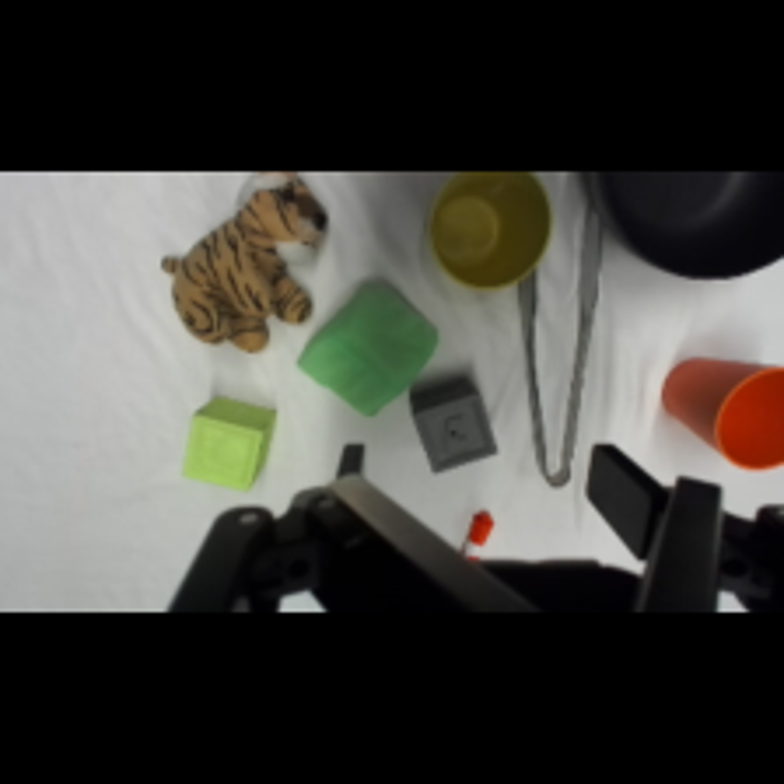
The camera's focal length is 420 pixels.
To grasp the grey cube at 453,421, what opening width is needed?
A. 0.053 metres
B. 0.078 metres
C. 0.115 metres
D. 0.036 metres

A. 0.053 metres

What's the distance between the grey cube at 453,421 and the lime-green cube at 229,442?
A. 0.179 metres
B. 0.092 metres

A. 0.179 metres

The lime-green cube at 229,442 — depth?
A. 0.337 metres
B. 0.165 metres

A. 0.337 metres

